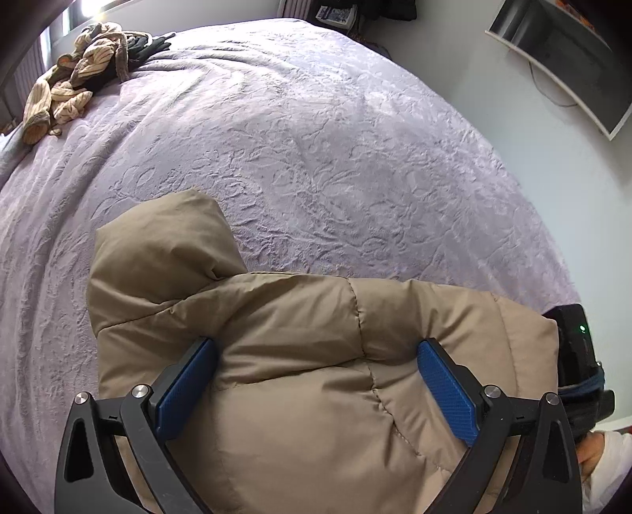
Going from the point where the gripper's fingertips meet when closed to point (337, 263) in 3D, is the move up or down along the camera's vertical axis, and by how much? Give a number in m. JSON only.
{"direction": "up", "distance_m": 0.042}

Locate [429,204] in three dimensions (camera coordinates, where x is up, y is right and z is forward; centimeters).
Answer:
(8.2, 13.7, 27.3)

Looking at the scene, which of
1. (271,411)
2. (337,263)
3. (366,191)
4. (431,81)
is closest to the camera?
(271,411)

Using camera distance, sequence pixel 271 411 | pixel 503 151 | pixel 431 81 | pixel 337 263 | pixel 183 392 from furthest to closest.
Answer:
pixel 431 81, pixel 503 151, pixel 337 263, pixel 271 411, pixel 183 392

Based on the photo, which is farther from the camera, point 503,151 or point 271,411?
point 503,151

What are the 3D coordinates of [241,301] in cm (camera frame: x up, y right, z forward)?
(-1.5, -3.8, 12.0)

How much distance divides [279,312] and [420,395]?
0.298 ft

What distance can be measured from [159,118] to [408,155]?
38.8 centimetres

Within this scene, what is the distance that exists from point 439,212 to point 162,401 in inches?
12.31

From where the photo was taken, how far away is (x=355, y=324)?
0.405 ft

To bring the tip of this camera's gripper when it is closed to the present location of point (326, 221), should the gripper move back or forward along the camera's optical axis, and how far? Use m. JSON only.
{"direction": "forward", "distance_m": 0.108}

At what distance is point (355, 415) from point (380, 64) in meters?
0.723

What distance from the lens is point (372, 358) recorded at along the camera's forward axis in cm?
12.9

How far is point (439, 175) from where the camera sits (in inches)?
11.88

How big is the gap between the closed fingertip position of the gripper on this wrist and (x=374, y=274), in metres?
0.111

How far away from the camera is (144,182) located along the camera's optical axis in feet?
0.735

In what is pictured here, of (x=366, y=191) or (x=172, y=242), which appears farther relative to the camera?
(x=366, y=191)

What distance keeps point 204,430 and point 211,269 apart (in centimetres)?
8.6

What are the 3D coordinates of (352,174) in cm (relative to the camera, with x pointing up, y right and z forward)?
(11.3, 4.0, 27.1)

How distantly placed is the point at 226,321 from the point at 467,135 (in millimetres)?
516

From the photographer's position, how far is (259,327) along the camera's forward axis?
0.121 metres

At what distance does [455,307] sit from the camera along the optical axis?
0.452 feet

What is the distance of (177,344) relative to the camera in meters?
0.116

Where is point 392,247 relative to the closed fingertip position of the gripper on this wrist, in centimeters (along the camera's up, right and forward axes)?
(5.8, 7.4, 10.8)

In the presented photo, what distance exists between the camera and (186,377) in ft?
0.275

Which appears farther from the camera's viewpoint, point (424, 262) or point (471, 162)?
point (471, 162)

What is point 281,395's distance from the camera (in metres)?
0.110
